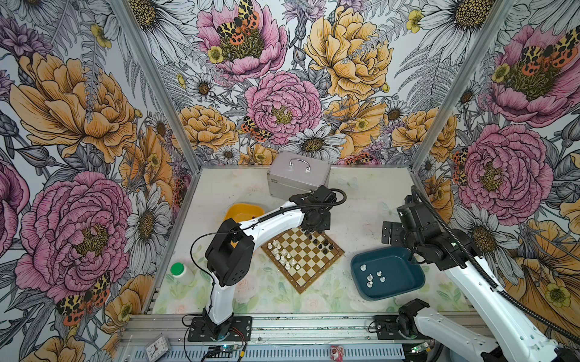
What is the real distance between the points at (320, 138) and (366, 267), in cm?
63.7
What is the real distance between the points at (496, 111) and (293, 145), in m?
0.807
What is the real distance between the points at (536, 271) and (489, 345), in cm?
34.1
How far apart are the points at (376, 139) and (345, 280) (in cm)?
70.5
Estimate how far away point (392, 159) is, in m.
1.273
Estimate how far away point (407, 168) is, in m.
1.273
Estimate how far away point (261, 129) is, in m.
1.111
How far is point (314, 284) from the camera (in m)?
0.850
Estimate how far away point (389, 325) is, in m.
0.753
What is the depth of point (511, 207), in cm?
72.6
